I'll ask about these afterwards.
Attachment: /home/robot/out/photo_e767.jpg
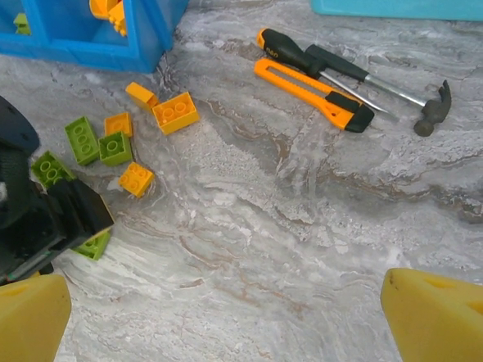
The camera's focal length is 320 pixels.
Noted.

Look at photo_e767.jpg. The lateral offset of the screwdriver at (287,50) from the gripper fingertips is 0.08m to the right.
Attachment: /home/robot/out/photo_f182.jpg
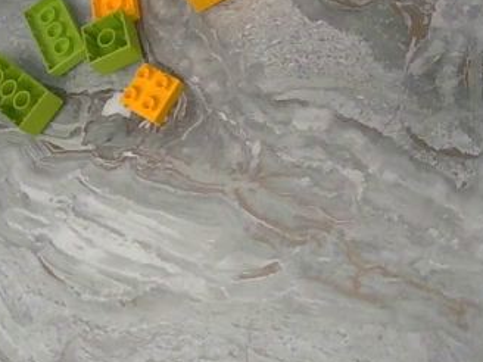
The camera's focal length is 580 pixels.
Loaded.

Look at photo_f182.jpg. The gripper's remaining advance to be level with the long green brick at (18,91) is 0.29m.
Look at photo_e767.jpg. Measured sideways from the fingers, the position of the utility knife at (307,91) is 0.10m to the right.
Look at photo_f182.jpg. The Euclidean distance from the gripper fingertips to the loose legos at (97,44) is 0.32m.
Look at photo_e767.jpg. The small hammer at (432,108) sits 0.33m from the gripper's fingertips.
